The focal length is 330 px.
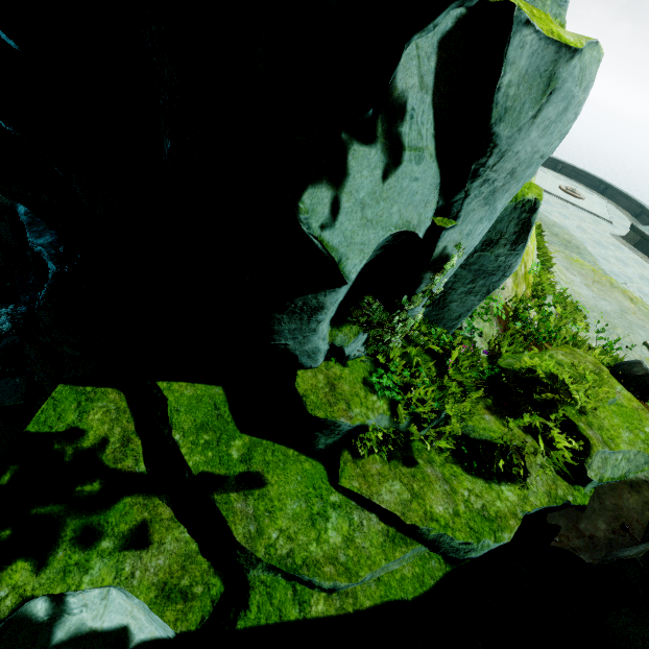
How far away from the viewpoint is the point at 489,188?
397 centimetres

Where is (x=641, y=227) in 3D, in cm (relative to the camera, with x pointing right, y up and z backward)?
(1856, 565, -1977)

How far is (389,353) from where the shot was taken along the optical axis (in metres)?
5.70

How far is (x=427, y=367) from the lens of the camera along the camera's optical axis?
18.2ft

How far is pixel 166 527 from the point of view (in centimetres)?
426

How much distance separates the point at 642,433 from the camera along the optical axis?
5841 mm

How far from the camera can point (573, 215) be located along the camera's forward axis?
20.9 metres

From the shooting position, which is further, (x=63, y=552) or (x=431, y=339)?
(x=431, y=339)

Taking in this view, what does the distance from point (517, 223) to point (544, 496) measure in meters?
4.32

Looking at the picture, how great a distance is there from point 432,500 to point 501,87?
16.5 feet

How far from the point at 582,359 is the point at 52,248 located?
515 inches

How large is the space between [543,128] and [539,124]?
0.13 metres

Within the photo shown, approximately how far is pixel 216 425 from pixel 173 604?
207 cm

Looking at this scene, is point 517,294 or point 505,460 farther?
point 517,294

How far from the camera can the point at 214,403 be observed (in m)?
5.16

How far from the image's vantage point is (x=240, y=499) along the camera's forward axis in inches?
173

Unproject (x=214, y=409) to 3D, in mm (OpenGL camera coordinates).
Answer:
(-1694, -1308, -5100)

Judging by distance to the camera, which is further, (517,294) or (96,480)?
(517,294)

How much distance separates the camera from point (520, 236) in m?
5.40

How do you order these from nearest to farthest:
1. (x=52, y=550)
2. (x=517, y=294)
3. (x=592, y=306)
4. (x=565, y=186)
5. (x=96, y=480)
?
(x=52, y=550) → (x=96, y=480) → (x=517, y=294) → (x=592, y=306) → (x=565, y=186)

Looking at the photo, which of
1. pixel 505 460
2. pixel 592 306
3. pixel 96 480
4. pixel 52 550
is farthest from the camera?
pixel 592 306

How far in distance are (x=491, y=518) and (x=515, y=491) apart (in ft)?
2.39

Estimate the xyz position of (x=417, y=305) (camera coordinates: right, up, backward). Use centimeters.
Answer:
(135, 28, -486)
